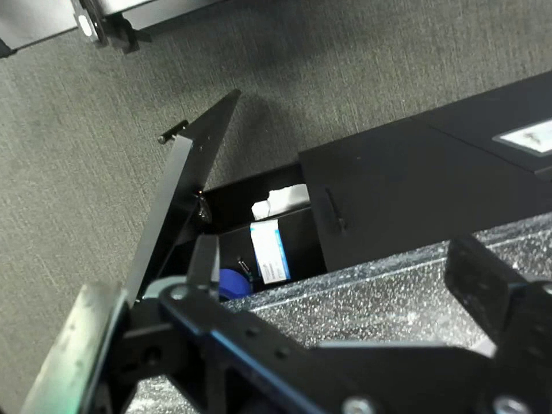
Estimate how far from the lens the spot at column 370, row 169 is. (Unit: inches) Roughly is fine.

Roughly 34 in.

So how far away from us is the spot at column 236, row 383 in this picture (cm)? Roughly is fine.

Roughly 10 cm.

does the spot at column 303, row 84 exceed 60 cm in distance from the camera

Yes.

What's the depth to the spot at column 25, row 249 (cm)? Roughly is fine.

Roughly 141 cm.

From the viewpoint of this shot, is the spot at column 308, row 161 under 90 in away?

Yes.

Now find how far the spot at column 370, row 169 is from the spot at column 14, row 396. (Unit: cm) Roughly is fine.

Roughly 166 cm.

